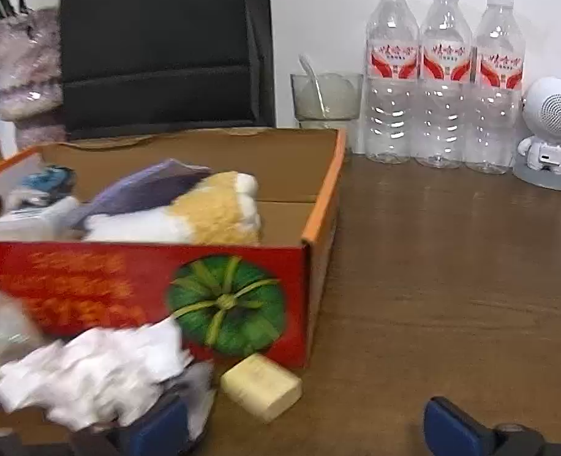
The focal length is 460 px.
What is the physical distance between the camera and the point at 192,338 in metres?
0.227

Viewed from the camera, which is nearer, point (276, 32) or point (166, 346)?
point (166, 346)

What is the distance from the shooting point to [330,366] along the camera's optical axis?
0.754 ft

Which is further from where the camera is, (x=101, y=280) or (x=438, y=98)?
(x=438, y=98)

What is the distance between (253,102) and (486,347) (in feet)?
1.197

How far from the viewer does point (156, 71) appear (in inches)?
19.78

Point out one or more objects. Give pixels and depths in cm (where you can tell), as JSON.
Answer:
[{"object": "white paper wad", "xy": [98, 374], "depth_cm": 18.9}, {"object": "plush toy", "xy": [209, 215], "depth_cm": 27.9}, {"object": "yellow block", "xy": [261, 387], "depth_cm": 20.1}, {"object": "glass", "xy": [328, 102]}, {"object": "red cardboard box", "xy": [111, 276], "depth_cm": 21.8}]

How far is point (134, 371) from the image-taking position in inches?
7.89

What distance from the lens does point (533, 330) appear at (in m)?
0.245

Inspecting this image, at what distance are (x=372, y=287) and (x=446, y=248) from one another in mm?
89

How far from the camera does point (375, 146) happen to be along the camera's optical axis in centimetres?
56.6

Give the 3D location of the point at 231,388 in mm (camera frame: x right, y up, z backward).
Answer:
(-24, -76, -208)

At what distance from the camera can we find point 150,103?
518 millimetres

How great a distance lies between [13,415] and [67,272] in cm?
8.4

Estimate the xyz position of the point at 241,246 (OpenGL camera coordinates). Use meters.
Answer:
(-0.017, -0.008, -0.197)

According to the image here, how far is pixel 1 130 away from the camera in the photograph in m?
0.721

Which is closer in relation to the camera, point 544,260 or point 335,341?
point 335,341

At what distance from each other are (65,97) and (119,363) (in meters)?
0.458
